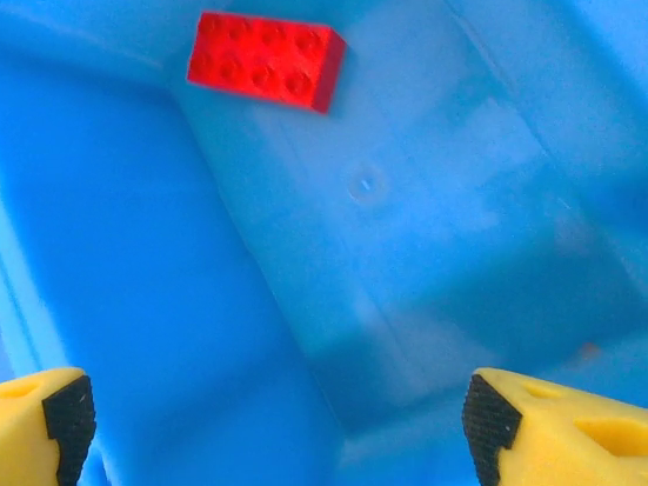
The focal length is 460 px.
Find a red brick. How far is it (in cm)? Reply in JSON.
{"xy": [266, 59], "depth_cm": 18.8}
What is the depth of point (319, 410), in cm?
19.7
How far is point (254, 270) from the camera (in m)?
0.212
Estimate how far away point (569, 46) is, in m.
0.158
